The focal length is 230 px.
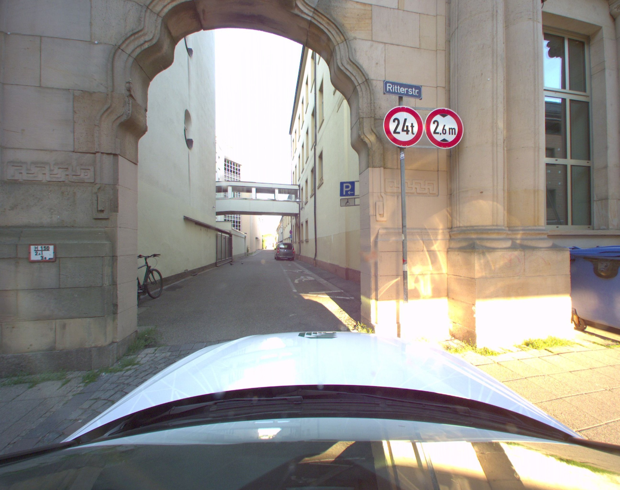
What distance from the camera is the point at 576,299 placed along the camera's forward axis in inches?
144

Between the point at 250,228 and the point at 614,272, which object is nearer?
the point at 614,272

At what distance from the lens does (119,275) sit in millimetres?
2927

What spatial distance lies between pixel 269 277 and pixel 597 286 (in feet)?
27.5

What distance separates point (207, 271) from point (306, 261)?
8.70 metres

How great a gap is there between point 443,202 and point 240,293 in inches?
205

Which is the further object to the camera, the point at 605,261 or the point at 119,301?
the point at 605,261

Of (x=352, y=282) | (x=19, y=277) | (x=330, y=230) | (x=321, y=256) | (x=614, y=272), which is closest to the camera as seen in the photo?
(x=19, y=277)

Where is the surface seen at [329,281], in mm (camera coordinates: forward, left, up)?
(8466, -549, -1349)

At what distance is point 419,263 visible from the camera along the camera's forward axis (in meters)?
3.56

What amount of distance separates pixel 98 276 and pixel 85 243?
1.36 feet

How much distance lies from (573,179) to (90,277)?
8488mm

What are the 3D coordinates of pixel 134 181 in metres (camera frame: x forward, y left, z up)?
(3.20, 2.47, 0.84)

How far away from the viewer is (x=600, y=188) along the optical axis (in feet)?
14.6

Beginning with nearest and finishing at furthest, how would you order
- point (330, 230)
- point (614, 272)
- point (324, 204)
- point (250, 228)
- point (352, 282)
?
point (614, 272), point (352, 282), point (330, 230), point (324, 204), point (250, 228)

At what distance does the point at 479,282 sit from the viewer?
125 inches

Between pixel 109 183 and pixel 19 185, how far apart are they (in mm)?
920

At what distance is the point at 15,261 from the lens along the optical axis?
8.65 feet

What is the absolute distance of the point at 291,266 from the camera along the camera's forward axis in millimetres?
14863

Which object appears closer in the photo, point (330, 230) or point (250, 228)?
point (330, 230)

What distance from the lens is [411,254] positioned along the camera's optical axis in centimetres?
357

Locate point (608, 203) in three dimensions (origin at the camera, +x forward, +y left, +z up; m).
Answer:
(4.42, -5.60, 0.75)

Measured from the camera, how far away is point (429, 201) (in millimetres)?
3721
